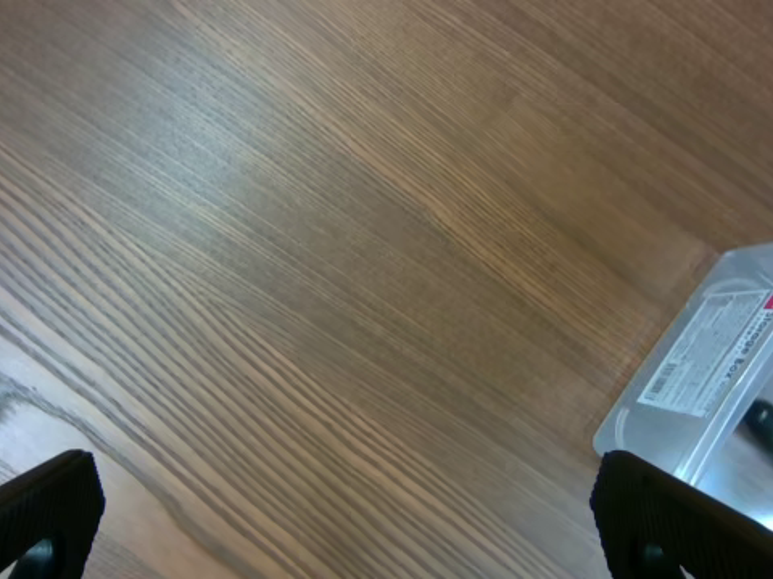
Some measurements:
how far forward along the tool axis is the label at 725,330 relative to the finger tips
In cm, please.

16.5 centimetres

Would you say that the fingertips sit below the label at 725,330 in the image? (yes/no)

yes

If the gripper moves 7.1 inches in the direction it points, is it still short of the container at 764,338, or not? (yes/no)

no

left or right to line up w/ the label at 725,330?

right

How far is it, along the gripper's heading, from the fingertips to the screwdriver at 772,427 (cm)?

18.6 centimetres

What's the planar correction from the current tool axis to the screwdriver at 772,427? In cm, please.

right by 26.7 centimetres, down by 14.9 centimetres

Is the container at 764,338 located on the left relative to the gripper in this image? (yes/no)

no

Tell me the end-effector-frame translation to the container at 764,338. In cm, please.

right by 19.3 centimetres, down by 5.3 centimetres, forward by 13.6 centimetres

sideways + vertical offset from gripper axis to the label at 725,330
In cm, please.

right by 19.8 centimetres, down by 6.6 centimetres

